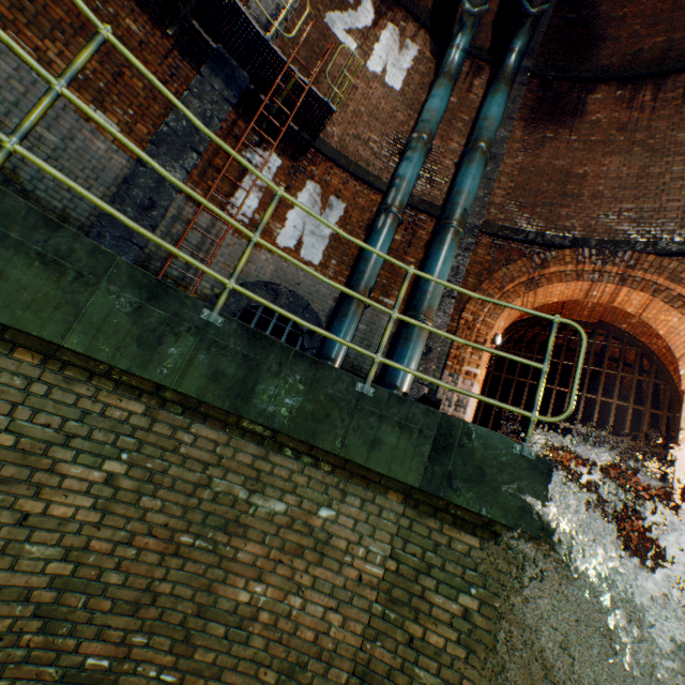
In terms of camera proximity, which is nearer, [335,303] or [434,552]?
[434,552]

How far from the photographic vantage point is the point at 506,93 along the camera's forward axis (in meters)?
7.99

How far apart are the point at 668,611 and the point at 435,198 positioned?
24.5 ft

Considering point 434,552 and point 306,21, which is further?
point 306,21

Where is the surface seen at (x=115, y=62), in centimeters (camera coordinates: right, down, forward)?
(-334, -411, 504)

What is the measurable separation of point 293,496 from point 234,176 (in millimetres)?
5700

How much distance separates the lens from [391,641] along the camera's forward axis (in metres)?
2.87

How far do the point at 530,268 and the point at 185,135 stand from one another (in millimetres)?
6808

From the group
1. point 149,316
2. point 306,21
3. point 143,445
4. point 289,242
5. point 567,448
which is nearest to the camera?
point 149,316

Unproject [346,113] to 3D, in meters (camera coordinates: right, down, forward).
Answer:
(0.08, -5.06, 7.59)

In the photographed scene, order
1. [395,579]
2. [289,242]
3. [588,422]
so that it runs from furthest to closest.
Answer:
[588,422], [289,242], [395,579]

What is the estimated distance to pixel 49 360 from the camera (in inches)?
94.9

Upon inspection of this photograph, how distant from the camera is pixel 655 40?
8.27m

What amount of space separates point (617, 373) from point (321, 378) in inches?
336

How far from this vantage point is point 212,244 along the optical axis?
606 cm

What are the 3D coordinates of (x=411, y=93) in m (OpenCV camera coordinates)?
(1.68, -6.04, 8.31)

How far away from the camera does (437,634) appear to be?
285 centimetres

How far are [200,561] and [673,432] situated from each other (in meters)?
9.43

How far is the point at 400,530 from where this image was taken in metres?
3.12

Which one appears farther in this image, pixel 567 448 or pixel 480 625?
pixel 567 448

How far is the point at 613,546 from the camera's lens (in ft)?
8.77

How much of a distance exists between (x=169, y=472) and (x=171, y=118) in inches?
217

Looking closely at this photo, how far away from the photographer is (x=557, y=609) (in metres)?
2.73
